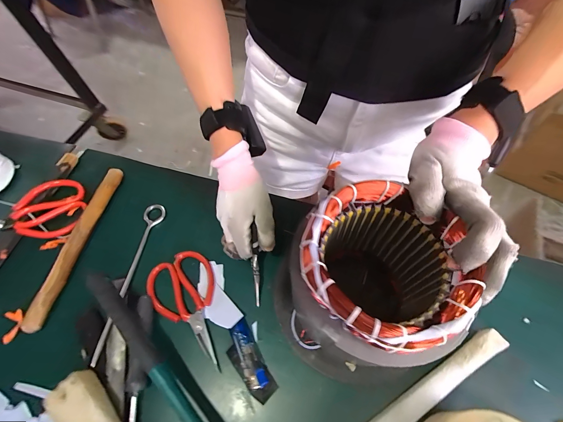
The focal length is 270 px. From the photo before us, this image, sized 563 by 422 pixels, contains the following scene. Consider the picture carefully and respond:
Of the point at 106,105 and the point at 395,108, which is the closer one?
the point at 395,108

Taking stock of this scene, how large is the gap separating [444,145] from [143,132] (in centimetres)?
152.5

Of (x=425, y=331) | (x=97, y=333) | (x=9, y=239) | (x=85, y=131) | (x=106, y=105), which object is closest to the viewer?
(x=425, y=331)

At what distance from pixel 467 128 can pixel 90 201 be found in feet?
1.622

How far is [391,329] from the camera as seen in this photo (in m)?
0.188

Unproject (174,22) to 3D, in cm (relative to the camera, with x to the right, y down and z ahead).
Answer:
(-11.2, -19.6, 28.6)

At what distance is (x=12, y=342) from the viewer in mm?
336

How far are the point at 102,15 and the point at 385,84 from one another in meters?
2.582

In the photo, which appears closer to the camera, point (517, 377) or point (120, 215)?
point (517, 377)

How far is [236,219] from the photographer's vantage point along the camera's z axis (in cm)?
34.0

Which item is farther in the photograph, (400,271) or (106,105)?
(106,105)

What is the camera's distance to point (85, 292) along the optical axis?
377mm

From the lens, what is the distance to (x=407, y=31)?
0.872 ft

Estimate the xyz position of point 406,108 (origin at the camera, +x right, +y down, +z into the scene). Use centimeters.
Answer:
(15.4, -12.6, 33.8)

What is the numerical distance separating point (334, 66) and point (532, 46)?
0.170 metres

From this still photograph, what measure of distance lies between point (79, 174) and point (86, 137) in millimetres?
962

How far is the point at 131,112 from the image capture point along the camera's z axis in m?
1.488

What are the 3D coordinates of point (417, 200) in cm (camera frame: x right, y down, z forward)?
(11.2, -0.9, 22.6)

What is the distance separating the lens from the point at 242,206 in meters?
0.337

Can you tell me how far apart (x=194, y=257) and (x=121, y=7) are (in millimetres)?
2656

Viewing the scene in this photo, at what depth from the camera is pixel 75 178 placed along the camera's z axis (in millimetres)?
454

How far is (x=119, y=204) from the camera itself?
1.437 ft

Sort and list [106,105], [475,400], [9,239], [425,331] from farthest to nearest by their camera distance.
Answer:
1. [106,105]
2. [9,239]
3. [475,400]
4. [425,331]
